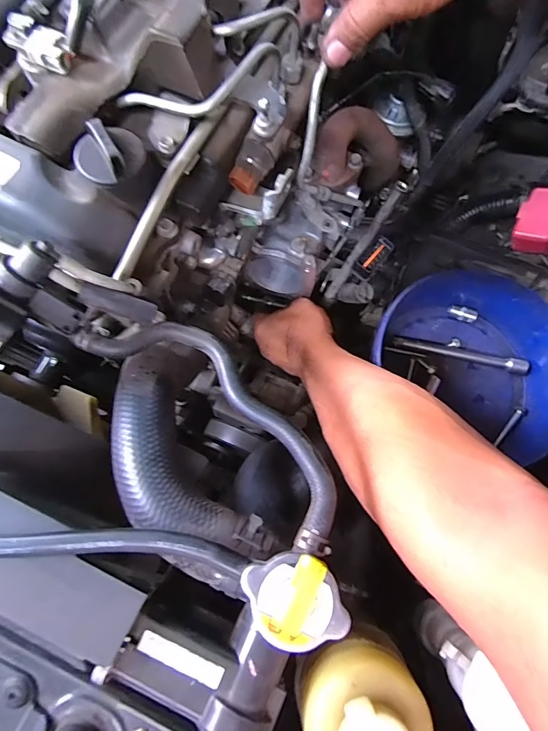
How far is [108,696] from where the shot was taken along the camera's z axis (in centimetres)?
24.0

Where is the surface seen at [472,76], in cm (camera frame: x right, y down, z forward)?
(25.3, -36.7, 51.7)

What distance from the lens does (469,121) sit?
16.86 inches

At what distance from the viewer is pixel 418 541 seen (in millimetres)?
233

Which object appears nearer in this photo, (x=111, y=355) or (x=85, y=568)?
(x=85, y=568)

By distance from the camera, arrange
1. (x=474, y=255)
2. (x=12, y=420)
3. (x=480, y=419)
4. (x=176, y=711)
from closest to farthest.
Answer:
(x=176, y=711) < (x=12, y=420) < (x=480, y=419) < (x=474, y=255)

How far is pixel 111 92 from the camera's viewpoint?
29.5 centimetres

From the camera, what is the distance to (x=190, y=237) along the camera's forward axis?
1.146 feet

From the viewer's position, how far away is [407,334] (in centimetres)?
48.1

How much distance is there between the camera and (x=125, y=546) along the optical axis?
0.739ft

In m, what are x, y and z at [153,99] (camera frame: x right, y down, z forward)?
(-0.087, -0.191, 0.293)

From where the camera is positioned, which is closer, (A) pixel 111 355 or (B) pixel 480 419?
(A) pixel 111 355

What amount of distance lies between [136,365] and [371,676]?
25.0 cm

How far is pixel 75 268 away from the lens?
0.837 ft

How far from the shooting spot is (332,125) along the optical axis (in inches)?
15.97

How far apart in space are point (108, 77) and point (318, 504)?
33.1cm

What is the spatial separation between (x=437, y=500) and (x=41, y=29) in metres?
0.407

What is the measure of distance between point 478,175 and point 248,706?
2.418ft

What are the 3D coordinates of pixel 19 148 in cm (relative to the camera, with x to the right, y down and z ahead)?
(-17.5, -14.9, 27.9)

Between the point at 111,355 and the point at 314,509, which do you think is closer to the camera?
the point at 314,509

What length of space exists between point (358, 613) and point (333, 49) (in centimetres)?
41.3

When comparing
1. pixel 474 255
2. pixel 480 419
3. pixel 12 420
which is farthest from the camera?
pixel 474 255

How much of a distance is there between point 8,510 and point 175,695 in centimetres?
14.1
